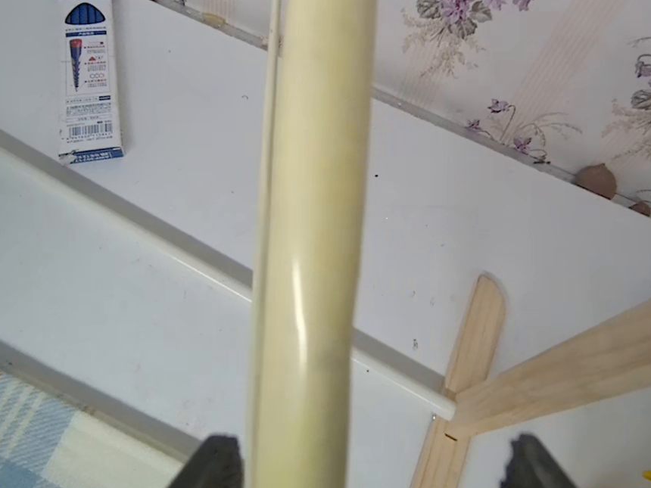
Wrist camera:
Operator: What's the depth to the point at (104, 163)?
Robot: Approximately 44.9 centimeters
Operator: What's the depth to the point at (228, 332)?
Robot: Approximately 41.0 centimeters
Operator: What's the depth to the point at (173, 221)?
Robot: Approximately 43.9 centimeters
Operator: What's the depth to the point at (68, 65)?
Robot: Approximately 46.5 centimeters
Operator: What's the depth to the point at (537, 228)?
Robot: Approximately 48.6 centimeters
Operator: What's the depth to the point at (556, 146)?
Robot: Approximately 52.4 centimeters
